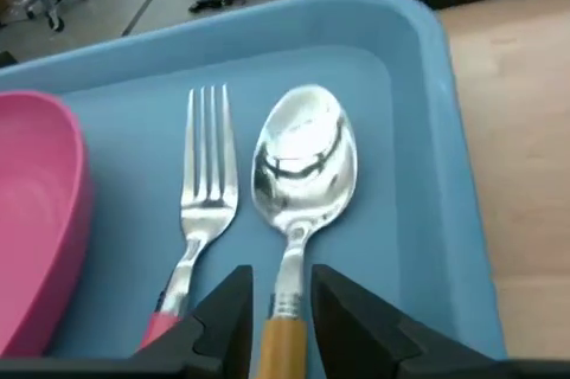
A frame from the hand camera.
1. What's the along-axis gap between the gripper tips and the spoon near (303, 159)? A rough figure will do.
4cm
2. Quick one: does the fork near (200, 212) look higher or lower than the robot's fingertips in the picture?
Higher
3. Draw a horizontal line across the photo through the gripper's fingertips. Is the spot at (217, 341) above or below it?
Below
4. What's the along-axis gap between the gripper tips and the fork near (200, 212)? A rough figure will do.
5cm
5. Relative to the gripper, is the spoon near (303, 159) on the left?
No
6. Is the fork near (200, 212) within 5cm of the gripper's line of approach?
Yes
